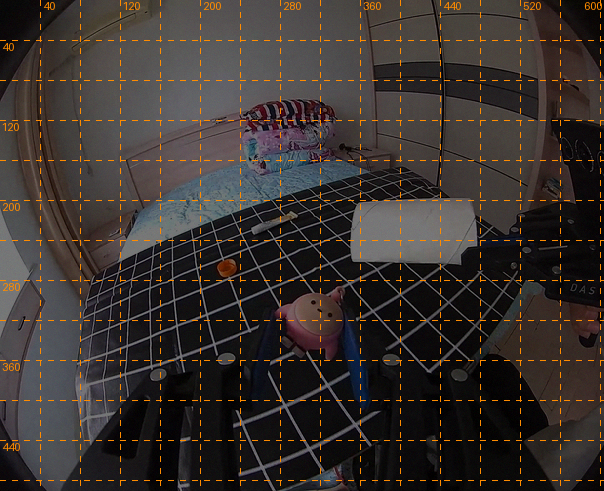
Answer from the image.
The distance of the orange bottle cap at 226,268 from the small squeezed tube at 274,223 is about 13.1 centimeters.
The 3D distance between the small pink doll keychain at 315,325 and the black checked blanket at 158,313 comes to 29.6 centimeters.
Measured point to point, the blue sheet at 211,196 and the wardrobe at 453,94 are 195.0 centimeters apart.
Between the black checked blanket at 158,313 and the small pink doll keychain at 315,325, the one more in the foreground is the small pink doll keychain.
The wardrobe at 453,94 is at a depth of 119.2 centimeters.
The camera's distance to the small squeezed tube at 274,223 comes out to 42.9 centimeters.
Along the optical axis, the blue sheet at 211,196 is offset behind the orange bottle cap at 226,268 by 98.8 centimeters.
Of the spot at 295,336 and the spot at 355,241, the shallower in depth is the spot at 295,336.
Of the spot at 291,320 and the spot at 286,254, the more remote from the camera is the spot at 286,254.
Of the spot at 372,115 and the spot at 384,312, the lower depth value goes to the spot at 384,312.
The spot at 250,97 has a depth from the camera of 150.7 centimeters.
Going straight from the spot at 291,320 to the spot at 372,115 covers 255.4 centimeters.
